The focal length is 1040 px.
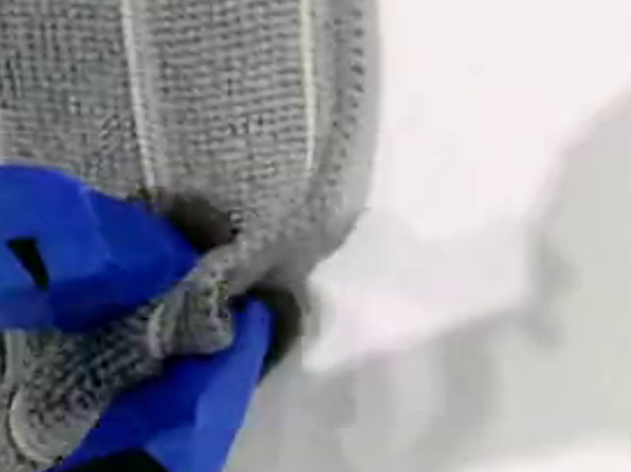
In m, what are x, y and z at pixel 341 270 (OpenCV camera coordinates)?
(0.004, 0.005, 0.154)

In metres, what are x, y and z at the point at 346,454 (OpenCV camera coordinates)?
(0.005, 0.035, 0.167)

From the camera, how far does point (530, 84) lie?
14.0 cm

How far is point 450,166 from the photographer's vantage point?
0.479 ft

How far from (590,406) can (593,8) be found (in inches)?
2.33

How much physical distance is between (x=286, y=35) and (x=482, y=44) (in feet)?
0.09

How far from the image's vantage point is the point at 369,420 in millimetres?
164

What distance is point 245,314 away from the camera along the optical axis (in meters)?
0.14

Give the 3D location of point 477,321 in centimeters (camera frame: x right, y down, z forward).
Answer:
(2.4, 1.3, 15.5)

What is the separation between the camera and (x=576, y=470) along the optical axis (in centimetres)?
16.0

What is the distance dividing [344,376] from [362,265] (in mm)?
19

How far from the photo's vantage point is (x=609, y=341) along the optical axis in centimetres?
15.1

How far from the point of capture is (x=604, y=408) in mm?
155

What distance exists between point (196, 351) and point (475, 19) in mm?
56

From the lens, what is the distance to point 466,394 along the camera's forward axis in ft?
0.53

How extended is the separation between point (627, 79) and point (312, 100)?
4.2 cm

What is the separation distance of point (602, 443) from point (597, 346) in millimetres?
16

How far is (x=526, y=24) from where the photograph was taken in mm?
137
